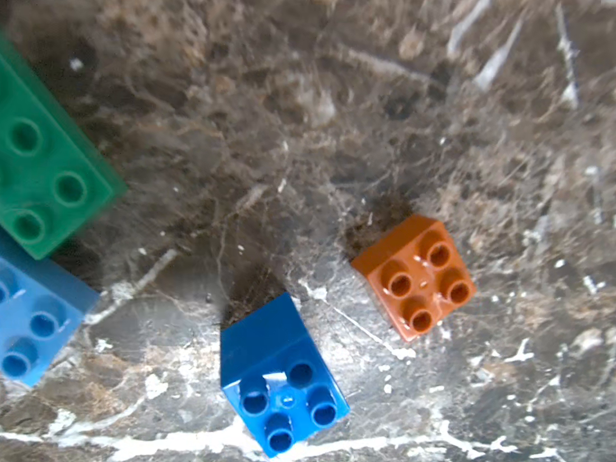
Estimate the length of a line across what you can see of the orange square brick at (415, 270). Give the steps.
Actual span ≈ 3.6 cm
Edge pixels: (388, 232), (446, 314)
Apparent span = √((446 − 388)² + (314 − 232)²) = 100 px
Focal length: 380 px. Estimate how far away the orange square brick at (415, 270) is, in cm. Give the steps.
Distance from the camera = focal length × actual span ÷ apparent span = 380 × 3.6 ÷ 100 = 13.7 cm
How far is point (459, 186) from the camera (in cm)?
14.8
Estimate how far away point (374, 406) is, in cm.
17.3
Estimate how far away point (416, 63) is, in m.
0.132
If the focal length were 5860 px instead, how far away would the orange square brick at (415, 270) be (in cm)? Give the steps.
Distance from the camera = focal length × actual span ÷ apparent span = 5860 × 3.6 ÷ 100 = 211.0 cm
